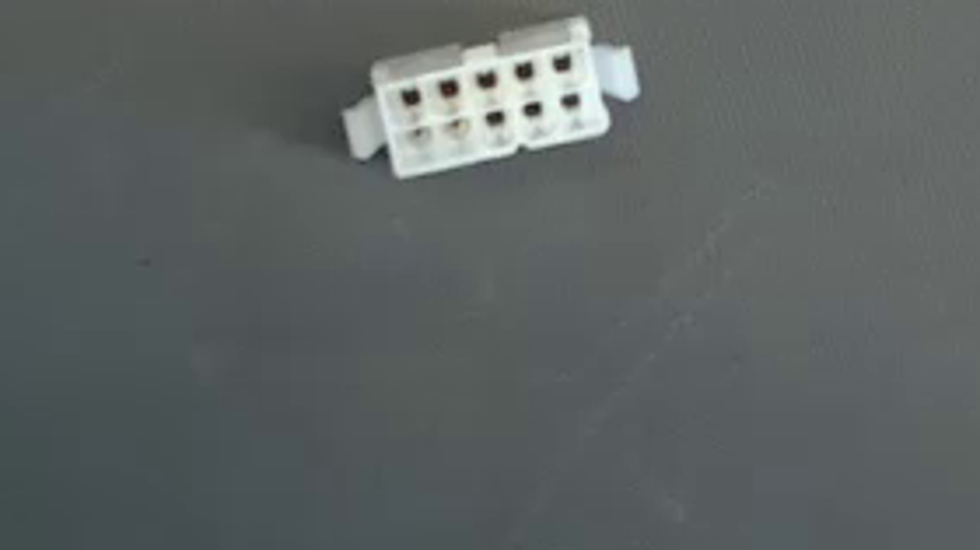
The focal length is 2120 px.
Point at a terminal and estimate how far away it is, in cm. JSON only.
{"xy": [488, 103], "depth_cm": 22.5}
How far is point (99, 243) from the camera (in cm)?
24.5
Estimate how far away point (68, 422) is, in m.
0.25
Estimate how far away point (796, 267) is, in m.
0.25
